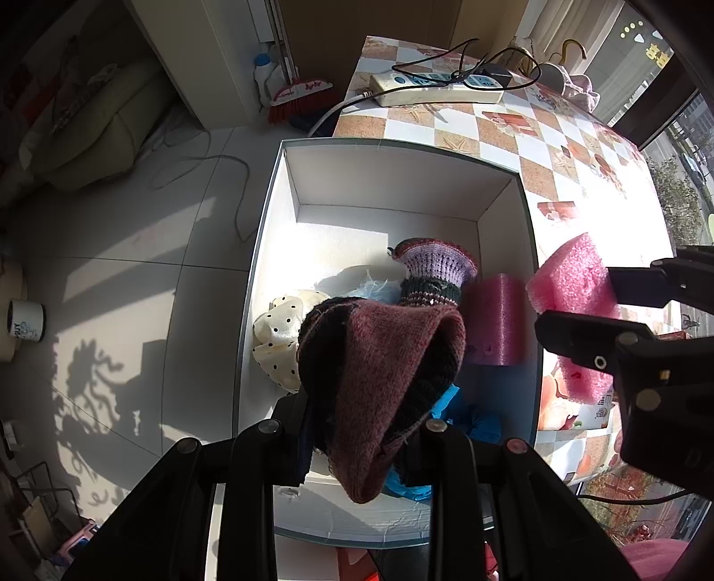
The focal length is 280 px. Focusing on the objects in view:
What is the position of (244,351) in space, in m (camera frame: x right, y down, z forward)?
(-0.064, 0.028, 0.157)

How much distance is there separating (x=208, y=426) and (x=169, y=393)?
18.5 cm

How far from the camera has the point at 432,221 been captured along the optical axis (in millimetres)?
273

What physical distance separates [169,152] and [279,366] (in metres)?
1.373

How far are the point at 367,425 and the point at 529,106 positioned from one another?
573 mm

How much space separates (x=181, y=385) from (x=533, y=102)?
1.209m

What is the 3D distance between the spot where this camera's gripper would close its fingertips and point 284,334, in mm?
54

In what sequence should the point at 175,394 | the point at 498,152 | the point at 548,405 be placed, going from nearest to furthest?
the point at 548,405, the point at 498,152, the point at 175,394

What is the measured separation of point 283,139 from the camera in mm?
928

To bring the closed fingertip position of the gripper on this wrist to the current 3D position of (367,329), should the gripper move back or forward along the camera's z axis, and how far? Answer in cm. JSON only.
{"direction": "back", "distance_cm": 5.1}

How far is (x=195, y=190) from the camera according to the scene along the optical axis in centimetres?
90.0

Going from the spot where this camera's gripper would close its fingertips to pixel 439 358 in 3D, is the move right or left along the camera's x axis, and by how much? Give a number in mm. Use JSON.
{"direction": "right", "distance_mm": 26}

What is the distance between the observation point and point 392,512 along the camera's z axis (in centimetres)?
16.9

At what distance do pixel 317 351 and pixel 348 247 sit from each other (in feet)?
0.636

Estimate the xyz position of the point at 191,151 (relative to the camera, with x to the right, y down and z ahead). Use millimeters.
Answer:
(-713, -687, 942)

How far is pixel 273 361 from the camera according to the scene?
16.1cm

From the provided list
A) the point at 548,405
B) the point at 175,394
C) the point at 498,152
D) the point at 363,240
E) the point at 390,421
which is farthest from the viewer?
the point at 175,394

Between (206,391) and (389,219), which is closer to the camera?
(389,219)

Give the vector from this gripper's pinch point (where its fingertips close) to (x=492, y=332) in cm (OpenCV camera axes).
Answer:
(10.3, -1.4, 4.9)

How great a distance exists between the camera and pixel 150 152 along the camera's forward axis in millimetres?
961

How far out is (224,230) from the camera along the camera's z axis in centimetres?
86.3

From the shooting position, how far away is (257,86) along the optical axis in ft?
2.810

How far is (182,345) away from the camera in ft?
2.607

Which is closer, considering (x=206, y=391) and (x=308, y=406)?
(x=308, y=406)

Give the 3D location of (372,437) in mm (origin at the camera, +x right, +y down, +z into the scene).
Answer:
(6, 36, 69)

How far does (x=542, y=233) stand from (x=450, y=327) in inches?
11.93
